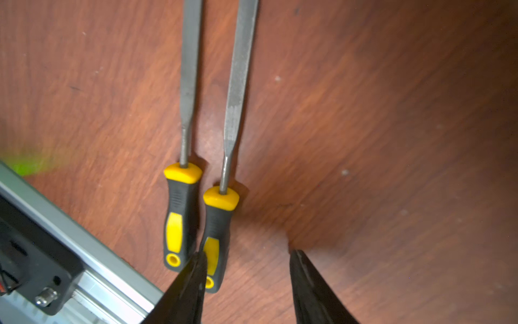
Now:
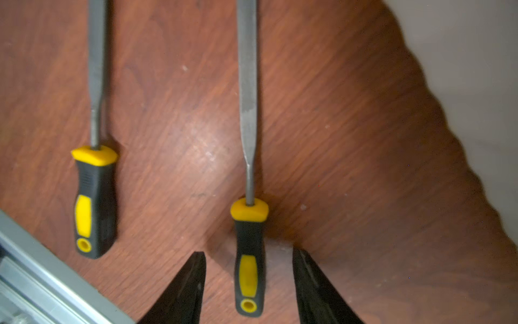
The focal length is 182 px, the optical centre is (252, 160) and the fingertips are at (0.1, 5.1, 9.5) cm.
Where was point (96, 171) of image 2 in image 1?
[186, 188]
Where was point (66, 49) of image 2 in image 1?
[153, 70]
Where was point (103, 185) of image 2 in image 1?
[191, 201]
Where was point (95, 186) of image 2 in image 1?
[184, 203]
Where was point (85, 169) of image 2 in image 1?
[176, 188]
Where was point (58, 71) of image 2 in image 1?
[144, 94]
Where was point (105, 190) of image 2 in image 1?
[192, 206]
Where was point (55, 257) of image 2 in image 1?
[133, 270]
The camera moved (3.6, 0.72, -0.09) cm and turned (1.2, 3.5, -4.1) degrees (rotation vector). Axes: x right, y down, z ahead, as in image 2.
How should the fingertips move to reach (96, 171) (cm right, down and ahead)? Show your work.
Match in image 1: (186, 188)
Lens distortion: small
With the camera's turn undone = (186, 188) rotated by (-1.2, -3.5, 4.1) degrees = (171, 187)
Disparity in x = 171 - 96 = 75 px
Pixels from centre = 171 - 252 = -81 px
Depth = (focal length · move right - pixels from centre · move ahead) / disparity = (182 · 3.6 - (-81) · (-0.09)) / 75 = (655.2 - 7.29) / 75 = 647.91 / 75 = 8.6 cm
Right of the camera = (x - centre x) · depth / focal length = (96 - 252) · 8.6 / 182 = -7.4 cm
Down from the camera = (y - centre y) · depth / focal length = (171 - 160) · 8.6 / 182 = 0.5 cm
From the fingertips = (right, down, depth) - fingertips = (-7.4, 0.5, 8.6) - (0.1, 5.1, 9.5) = (-7.5, -4.6, -0.9) cm
Would the fingertips close on that exact spot? no
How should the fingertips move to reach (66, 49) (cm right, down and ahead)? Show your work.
Match in image 1: (153, 70)
Lens distortion: small
With the camera's turn undone = (153, 70) rotated by (-1.2, -3.5, 4.1) degrees = (146, 64)
Disparity in x = 146 - 66 = 80 px
Pixels from centre = 146 - 252 = -106 px
Depth = (focal length · move right - pixels from centre · move ahead) / disparity = (182 · 3.6 - (-106) · (-0.09)) / 80 = (655.2 - 9.54) / 80 = 645.66 / 80 = 8.1 cm
Right of the camera ≈ -8.2 cm
Down from the camera ≈ -4.6 cm
From the fingertips = (right, down, depth) - fingertips = (-8.2, -4.6, 8.1) - (0.1, 5.1, 9.5) = (-8.3, -9.7, -1.4) cm
Would the fingertips close on that exact spot? no
